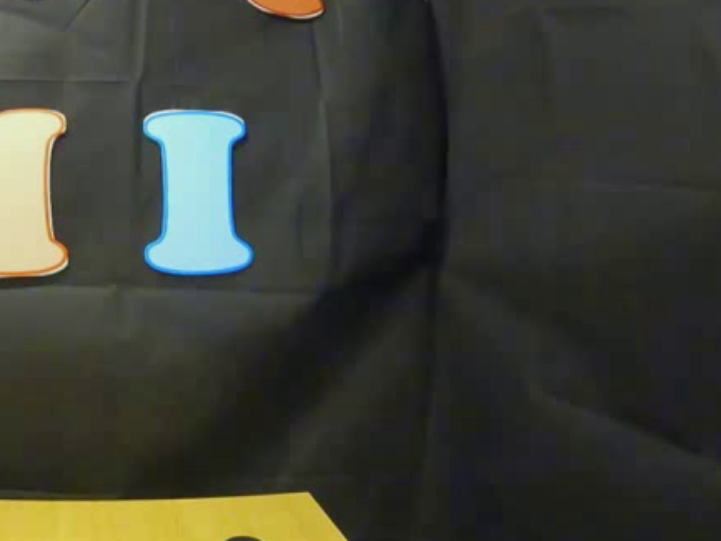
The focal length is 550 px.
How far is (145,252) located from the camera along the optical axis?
76.1 cm

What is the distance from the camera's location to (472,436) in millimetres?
893

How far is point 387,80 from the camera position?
973 millimetres

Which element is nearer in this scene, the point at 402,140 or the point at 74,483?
the point at 74,483

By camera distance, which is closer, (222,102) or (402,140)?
(222,102)

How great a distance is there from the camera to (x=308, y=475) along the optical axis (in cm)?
87.5

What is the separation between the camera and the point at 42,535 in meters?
0.498

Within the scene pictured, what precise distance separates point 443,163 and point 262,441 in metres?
0.643

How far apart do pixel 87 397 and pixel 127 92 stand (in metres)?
0.550

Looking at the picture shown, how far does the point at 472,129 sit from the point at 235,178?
43.6 cm

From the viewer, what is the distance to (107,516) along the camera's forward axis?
0.584 metres

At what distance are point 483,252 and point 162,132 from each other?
543mm

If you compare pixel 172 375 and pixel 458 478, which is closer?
pixel 172 375

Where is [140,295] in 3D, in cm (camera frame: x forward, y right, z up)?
(75.0, -31.5, -3.6)

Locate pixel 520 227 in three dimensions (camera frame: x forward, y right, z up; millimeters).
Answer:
(861, 262, 90)

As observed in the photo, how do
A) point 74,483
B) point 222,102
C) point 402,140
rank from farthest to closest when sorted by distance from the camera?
point 402,140 > point 222,102 > point 74,483

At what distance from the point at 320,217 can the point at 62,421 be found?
542 millimetres

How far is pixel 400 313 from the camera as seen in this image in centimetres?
96.1

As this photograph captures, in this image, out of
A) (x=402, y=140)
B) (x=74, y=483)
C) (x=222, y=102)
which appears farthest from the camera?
(x=402, y=140)

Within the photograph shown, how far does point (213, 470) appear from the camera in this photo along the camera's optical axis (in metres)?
0.793

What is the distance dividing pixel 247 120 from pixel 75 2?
38.7 centimetres

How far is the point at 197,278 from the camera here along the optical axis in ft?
2.591

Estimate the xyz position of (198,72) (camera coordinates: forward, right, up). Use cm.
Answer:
(83.7, -22.0, 37.8)
